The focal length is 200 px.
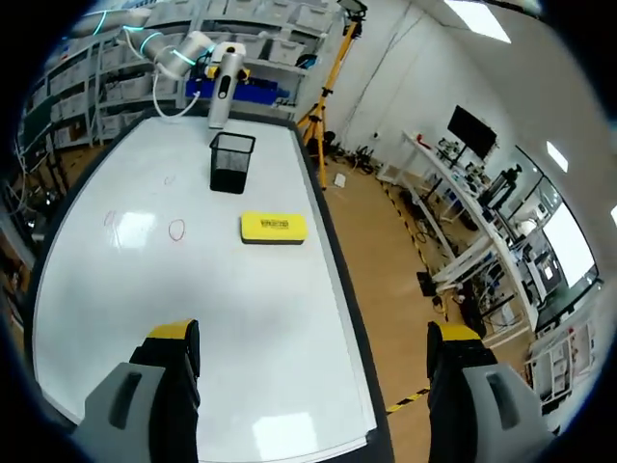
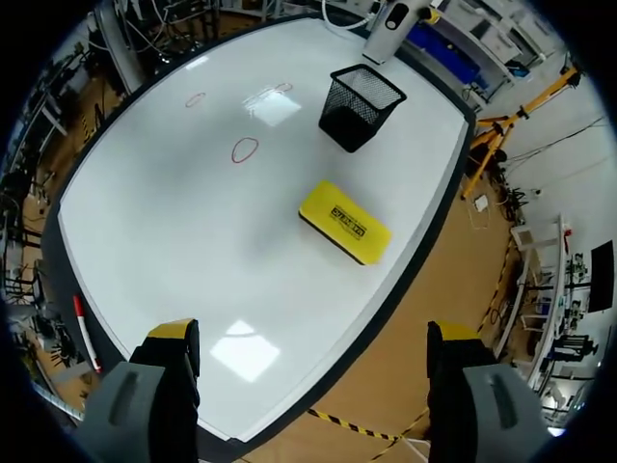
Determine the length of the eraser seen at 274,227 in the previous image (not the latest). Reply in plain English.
Maybe 11.0cm.

